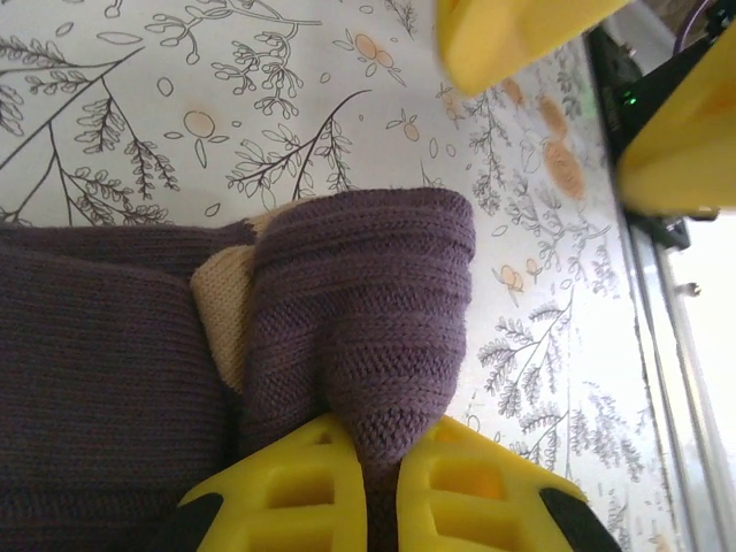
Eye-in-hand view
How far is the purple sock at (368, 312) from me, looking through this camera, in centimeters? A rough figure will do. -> 8 cm
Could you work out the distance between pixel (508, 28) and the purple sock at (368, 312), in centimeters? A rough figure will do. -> 7 cm
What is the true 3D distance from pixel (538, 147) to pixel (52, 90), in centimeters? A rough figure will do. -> 23 cm
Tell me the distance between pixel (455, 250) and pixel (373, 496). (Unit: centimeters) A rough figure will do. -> 5 cm
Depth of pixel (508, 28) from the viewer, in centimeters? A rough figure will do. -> 10 cm
